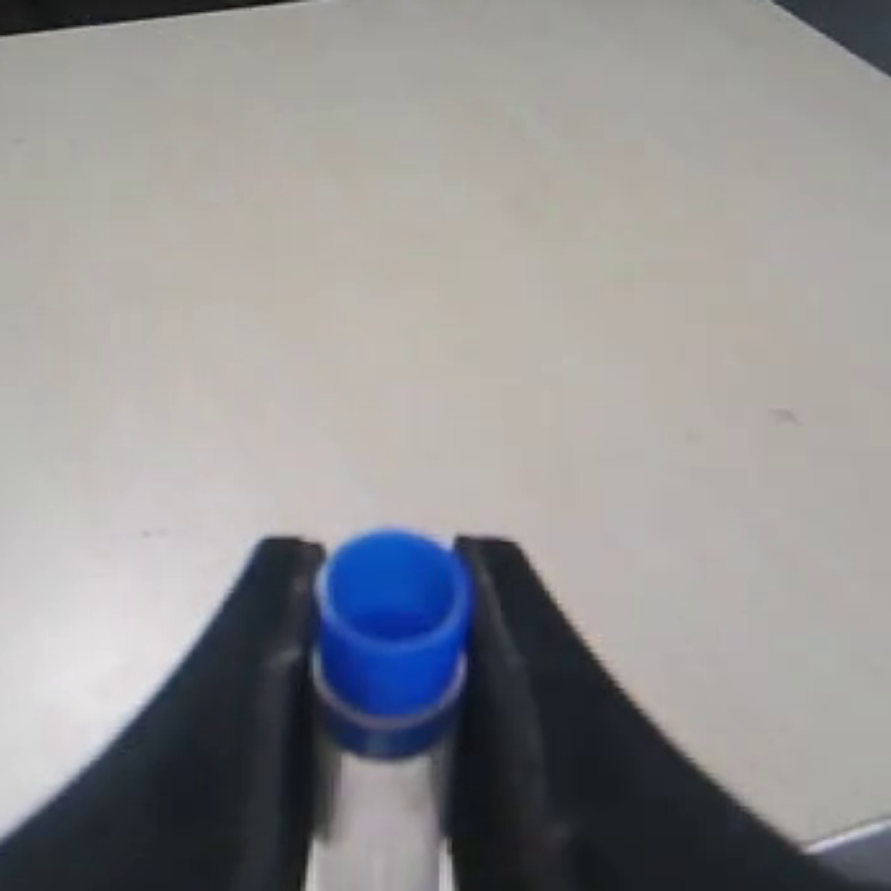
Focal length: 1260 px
**Question:** The blue cap at (394, 594) — depth (meters)? A rough figure will do.
**Answer:** 0.11 m

**Question:** How wide is the blue cap at (394, 594) where the fingers would close on it (meters)? A rough figure will do.
**Answer:** 0.01 m

